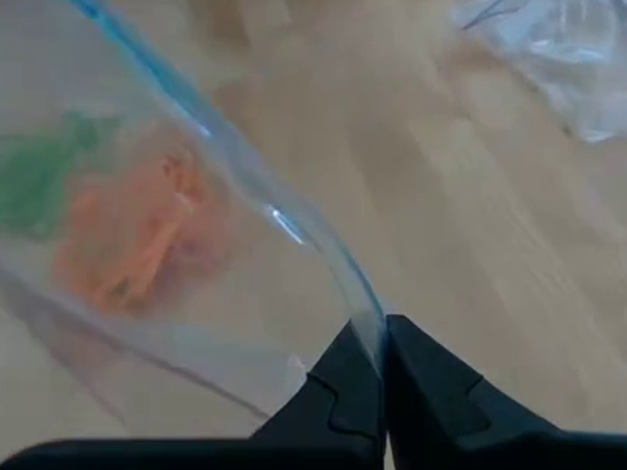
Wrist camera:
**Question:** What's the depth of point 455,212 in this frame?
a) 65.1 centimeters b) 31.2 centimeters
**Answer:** b) 31.2 centimeters

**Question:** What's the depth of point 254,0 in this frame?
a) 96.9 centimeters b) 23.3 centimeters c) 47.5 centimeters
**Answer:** c) 47.5 centimeters

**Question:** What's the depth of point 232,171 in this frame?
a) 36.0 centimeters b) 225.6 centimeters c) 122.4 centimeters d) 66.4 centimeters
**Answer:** a) 36.0 centimeters

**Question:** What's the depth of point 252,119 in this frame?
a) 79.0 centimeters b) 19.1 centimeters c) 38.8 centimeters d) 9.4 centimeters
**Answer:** c) 38.8 centimeters

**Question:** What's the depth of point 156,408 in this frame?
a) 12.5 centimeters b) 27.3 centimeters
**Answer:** b) 27.3 centimeters

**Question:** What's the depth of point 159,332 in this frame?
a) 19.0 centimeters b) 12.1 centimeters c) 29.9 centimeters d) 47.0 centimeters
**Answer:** c) 29.9 centimeters

